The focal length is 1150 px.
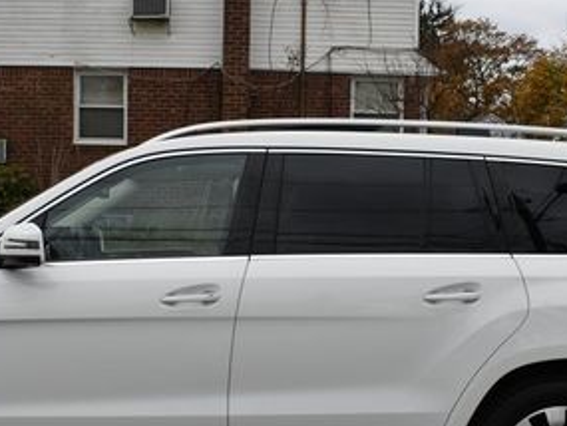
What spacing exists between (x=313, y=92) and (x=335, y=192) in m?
15.0

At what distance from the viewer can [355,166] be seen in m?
5.25

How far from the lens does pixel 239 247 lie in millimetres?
5058

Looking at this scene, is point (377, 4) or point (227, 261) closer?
point (227, 261)

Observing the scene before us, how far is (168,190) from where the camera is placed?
5151 mm

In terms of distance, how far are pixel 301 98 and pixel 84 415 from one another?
15.3m

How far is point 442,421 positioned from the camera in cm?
497

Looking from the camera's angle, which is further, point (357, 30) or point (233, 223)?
point (357, 30)

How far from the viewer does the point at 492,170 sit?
17.4 feet

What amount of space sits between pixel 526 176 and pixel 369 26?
1539cm

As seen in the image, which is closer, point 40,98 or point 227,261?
point 227,261

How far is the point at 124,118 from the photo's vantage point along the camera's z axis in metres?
20.0

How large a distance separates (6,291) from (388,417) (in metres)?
1.74

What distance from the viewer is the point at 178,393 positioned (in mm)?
4913

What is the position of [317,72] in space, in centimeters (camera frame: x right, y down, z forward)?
(57, -240, 2008)

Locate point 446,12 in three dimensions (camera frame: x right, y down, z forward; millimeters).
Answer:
(7185, -8799, 52166)

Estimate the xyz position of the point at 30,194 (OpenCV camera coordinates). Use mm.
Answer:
(-4157, -313, 18852)

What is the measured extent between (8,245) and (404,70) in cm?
1583

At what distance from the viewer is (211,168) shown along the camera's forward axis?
522 cm

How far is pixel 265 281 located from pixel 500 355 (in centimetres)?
106

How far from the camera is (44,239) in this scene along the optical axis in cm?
507
